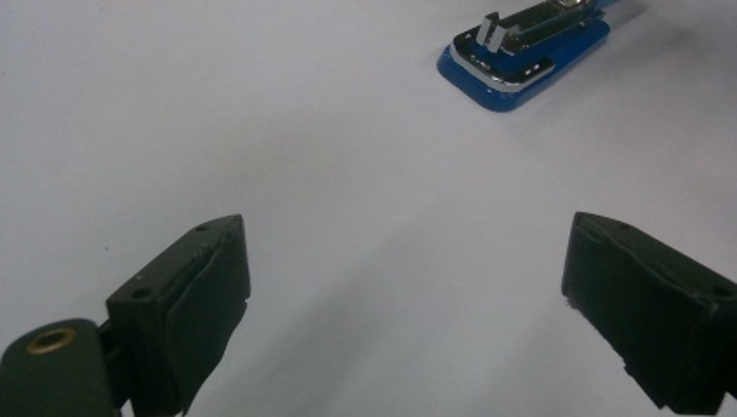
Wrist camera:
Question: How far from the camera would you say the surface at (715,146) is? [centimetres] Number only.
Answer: 21.8

